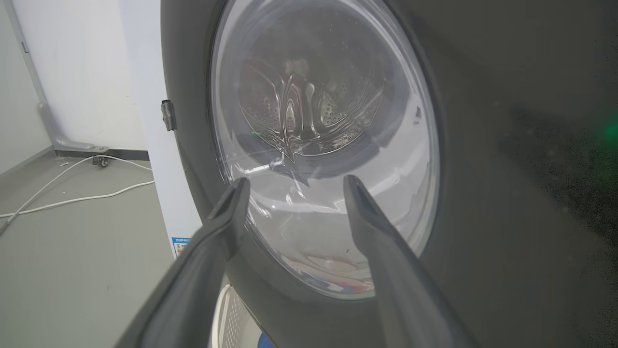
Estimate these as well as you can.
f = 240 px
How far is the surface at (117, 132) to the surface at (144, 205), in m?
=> Looks like 0.400 m.
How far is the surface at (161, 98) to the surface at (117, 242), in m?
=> Looks like 0.562 m.
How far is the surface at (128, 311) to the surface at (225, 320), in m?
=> Looks like 0.293 m.
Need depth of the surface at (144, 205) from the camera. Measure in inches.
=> 32.9 in or so.
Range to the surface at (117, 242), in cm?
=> I'd estimate 68.5 cm.
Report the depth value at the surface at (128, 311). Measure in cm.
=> Estimated at 52.2 cm.
